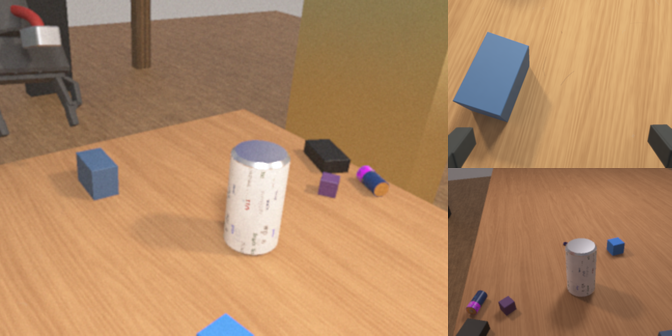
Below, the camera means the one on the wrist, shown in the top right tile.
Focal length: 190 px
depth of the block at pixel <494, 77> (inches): 6
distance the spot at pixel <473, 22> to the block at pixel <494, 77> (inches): 4
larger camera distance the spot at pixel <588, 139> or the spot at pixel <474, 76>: spot at pixel <588, 139>
